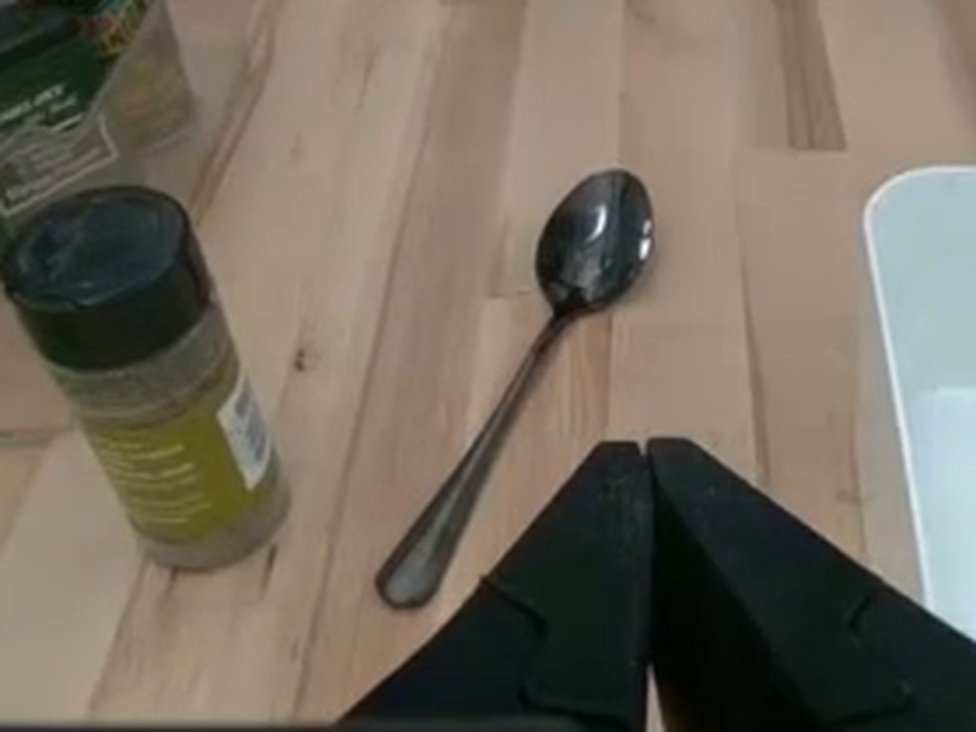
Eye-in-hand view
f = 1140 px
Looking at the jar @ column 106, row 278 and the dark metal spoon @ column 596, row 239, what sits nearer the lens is the jar.
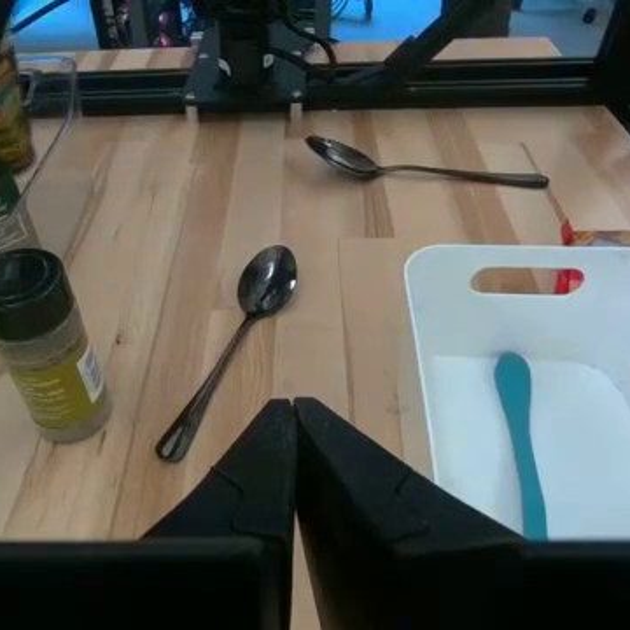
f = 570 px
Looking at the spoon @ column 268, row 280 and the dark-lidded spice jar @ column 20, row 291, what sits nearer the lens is the dark-lidded spice jar.
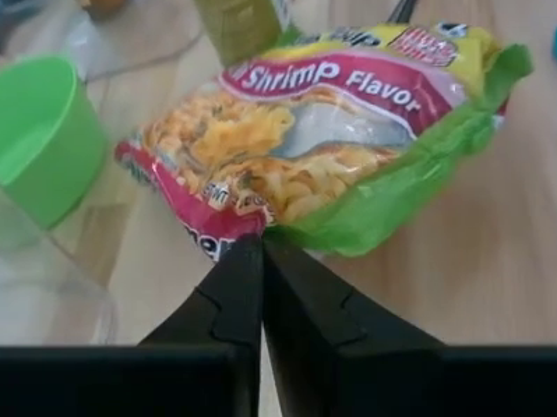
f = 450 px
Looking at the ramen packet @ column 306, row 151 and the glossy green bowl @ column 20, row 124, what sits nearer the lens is the ramen packet.
